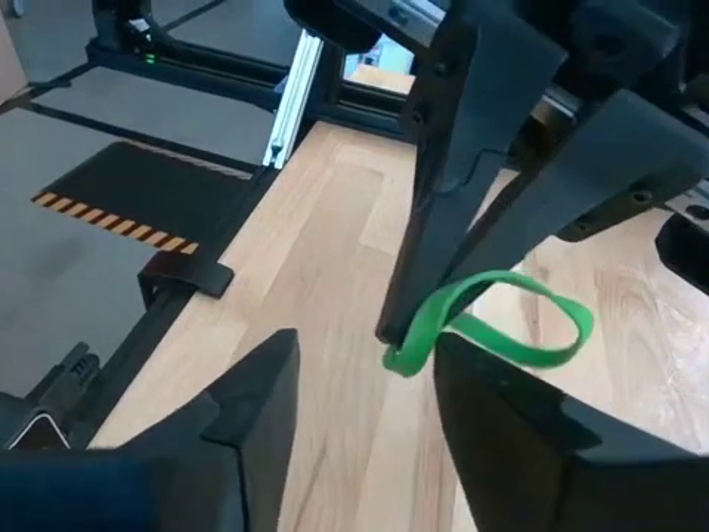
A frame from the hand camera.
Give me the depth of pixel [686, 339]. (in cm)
I'd say 36.5 cm.
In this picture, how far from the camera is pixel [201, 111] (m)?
The camera is 2.227 m from pixel [201, 111].
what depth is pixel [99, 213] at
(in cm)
Estimated at 158.7 cm.
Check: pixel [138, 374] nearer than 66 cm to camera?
yep
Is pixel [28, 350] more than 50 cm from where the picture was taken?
yep
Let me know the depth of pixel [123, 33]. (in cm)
It's 52.4 cm away.
